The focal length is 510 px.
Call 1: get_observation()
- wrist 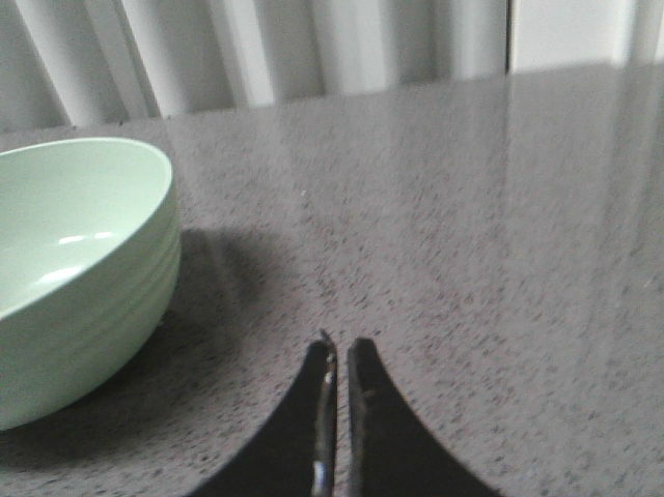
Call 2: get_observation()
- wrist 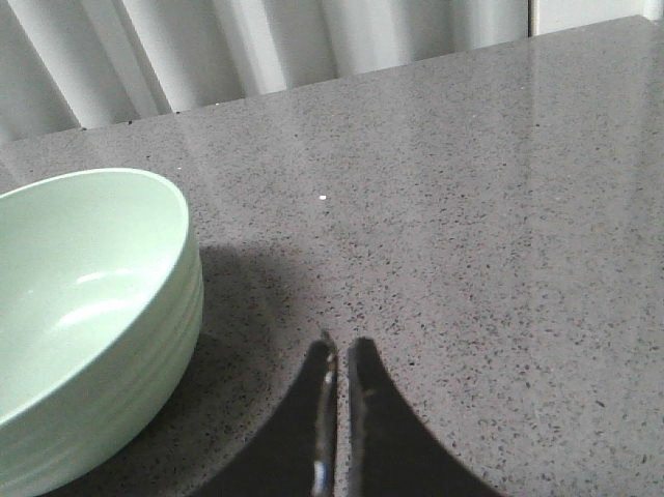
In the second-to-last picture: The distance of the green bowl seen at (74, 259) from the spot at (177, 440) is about 16.4 centimetres.
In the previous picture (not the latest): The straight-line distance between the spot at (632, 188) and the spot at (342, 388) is 34.2 centimetres.
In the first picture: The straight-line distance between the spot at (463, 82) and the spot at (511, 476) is 48.5 centimetres.
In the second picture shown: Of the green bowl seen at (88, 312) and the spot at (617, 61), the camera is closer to the green bowl seen at (88, 312).
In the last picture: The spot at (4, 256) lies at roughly 32.6 centimetres from the camera.
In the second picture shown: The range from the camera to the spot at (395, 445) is 7.2 centimetres.
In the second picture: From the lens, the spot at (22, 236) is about 32.7 centimetres away.
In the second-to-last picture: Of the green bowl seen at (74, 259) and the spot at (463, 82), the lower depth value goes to the green bowl seen at (74, 259).
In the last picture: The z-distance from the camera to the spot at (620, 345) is 24.9 centimetres.
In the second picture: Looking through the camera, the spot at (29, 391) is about 29.8 centimetres away.
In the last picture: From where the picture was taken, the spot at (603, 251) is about 29.8 centimetres away.
